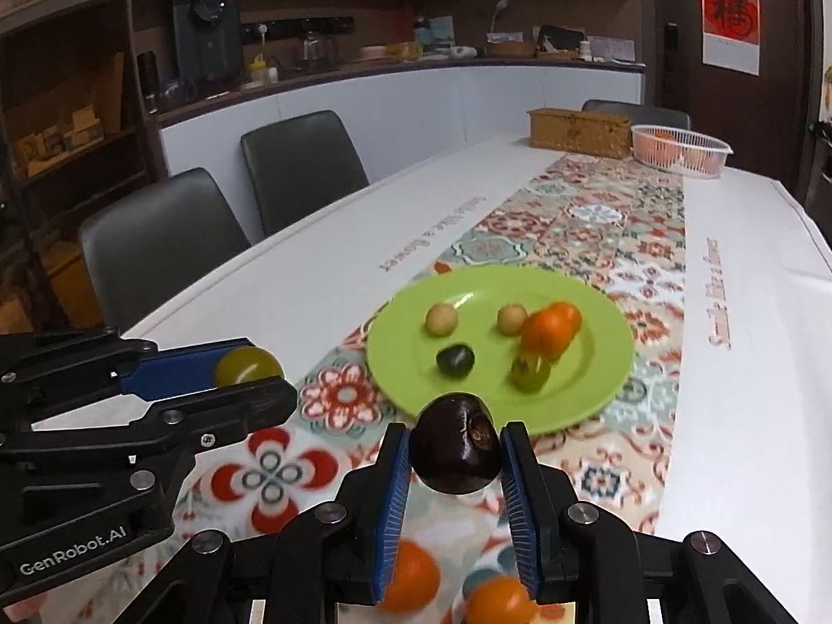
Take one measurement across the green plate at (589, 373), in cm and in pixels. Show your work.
Real size ≈ 21.4 cm
Edges: (371, 325), (631, 365)
Apparent size = √((631 − 371)² + (365 − 325)²) = 263 px
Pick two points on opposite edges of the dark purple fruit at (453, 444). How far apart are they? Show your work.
Real size ≈ 2.9 cm
Edges: (444, 394), (462, 494)
Apparent size = √((462 − 444)² + (494 − 394)²) = 102 px
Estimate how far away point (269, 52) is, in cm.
127.2
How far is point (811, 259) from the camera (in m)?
0.46
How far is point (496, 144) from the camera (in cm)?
103.3
